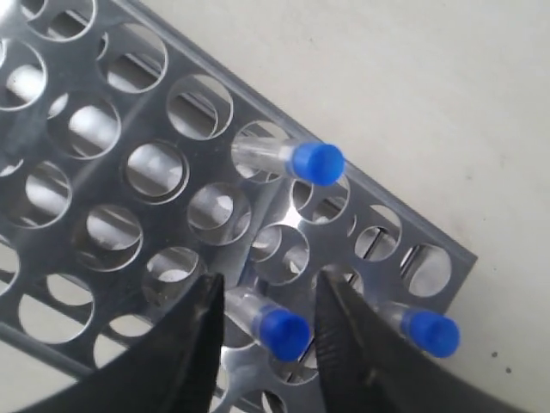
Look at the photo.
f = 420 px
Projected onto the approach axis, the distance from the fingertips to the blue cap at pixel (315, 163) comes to 0.007 m.
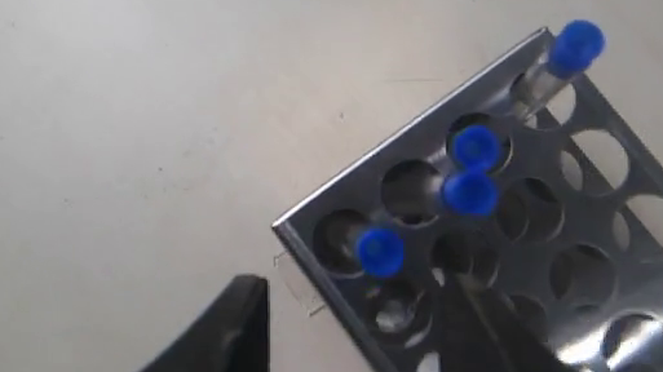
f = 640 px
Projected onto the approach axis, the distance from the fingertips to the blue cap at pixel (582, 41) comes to 0.061 m.
